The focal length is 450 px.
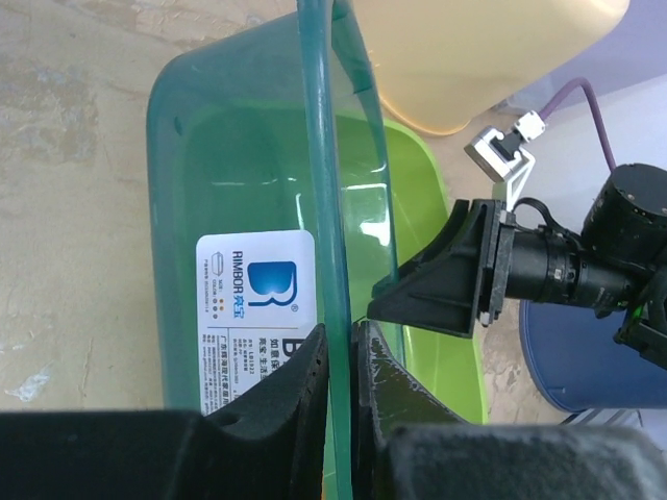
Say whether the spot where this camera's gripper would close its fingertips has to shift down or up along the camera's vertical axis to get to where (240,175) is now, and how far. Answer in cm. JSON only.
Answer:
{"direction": "up", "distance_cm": 5.4}

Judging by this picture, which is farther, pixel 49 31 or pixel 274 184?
pixel 49 31

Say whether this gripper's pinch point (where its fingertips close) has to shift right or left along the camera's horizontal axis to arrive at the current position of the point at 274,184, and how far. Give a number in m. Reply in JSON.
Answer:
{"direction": "left", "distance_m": 0.026}

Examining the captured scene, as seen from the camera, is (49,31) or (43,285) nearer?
(43,285)

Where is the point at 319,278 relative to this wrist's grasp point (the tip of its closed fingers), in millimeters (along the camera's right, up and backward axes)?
(-10, 17, -6)

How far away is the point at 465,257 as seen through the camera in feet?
0.901

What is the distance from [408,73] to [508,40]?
116 millimetres

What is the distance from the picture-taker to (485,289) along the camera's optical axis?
27.9cm

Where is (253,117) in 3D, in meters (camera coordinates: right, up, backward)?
(-0.029, 0.049, -0.169)

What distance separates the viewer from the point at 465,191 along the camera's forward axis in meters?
0.609

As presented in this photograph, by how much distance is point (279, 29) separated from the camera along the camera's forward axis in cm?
16.7

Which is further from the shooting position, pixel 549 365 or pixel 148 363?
pixel 549 365

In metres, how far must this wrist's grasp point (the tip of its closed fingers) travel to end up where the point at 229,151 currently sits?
0.082

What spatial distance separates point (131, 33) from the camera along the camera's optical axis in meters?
0.402

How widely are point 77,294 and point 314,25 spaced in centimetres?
28.6

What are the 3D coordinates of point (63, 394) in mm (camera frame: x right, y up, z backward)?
(-186, -100, -323)

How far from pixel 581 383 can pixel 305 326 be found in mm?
552

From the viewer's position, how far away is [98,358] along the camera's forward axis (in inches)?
13.31

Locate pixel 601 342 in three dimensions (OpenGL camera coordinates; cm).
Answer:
(33.7, -11.6, -53.0)

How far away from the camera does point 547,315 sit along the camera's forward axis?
0.593 meters

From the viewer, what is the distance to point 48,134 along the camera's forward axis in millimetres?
352

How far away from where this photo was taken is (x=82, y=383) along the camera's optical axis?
33.0cm

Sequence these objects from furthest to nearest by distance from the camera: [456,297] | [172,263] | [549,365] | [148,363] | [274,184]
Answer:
[549,365] → [148,363] → [456,297] → [172,263] → [274,184]

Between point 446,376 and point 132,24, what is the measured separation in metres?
0.444

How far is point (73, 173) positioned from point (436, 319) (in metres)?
0.291

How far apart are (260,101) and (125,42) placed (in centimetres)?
30.0

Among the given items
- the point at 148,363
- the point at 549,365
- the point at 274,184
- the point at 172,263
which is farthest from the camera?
the point at 549,365
